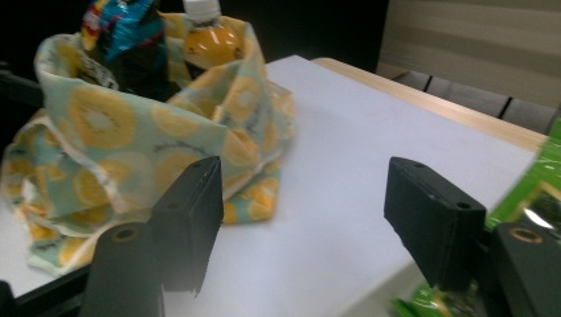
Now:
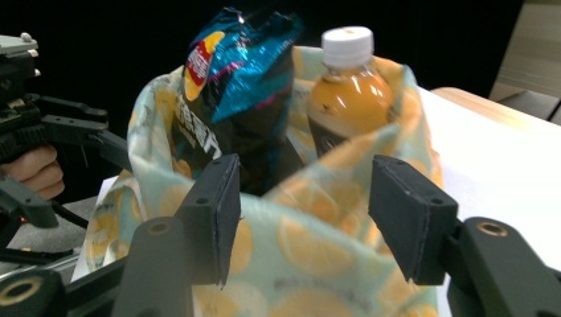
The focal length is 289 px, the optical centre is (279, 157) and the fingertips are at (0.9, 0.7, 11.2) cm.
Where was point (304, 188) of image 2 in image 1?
[180, 102]
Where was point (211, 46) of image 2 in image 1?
[99, 5]
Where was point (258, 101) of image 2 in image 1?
[138, 41]
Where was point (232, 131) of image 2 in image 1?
[122, 65]
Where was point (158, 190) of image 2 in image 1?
[64, 90]
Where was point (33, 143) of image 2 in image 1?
out of view
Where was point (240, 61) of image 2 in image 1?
[121, 13]
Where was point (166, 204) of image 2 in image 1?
[73, 101]
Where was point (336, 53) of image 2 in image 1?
[194, 10]
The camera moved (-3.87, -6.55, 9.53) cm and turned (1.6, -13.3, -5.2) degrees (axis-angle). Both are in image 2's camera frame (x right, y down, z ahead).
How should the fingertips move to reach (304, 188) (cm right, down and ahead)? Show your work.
Same point in image 1: (180, 102)
Lens distortion: small
With the camera's turn undone = (180, 102) rotated by (-1.6, 13.3, 5.2) degrees = (255, 107)
Disparity in y = 107 - 188 = -81 px
Pixels from centre = 107 - 157 = -50 px
Depth = (focal length * move down - pixels from centre * move ahead) / disparity = (289 * (-6.55) - (-50) * 9.53) / (-81) = (-1892.95 - (-476.5)) / (-81) = -1416.45 / (-81) = 17.5 cm
Right of the camera = (x - centre x) * depth / focal length = (304 - 279) * 17.5 / 289 = 1.5 cm
Down from the camera = (y - centre y) * depth / focal length = (188 - 157) * 17.5 / 289 = 1.9 cm
From the fingertips = (right, down, depth) - fingertips = (1.5, 1.9, 17.5) - (0.9, 0.7, 11.2) = (0.6, 1.2, 6.3) cm
Between the fingers? no
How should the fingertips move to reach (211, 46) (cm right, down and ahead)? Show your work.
Same point in image 1: (99, 5)
Lens distortion: small, but the point shifts too little to triangulate reliably
Estimated depth ~ 19.4 cm
Right of the camera = (x - centre x) * depth / focal length = (211 - 279) * 19.4 / 289 = -4.6 cm
Down from the camera = (y - centre y) * depth / focal length = (46 - 157) * 19.4 / 289 = -7.5 cm
From the fingertips = (right, down, depth) - fingertips = (-4.6, -7.5, 19.4) - (0.9, 0.7, 11.2) = (-5.5, -8.2, 8.2) cm
Between the fingers? no
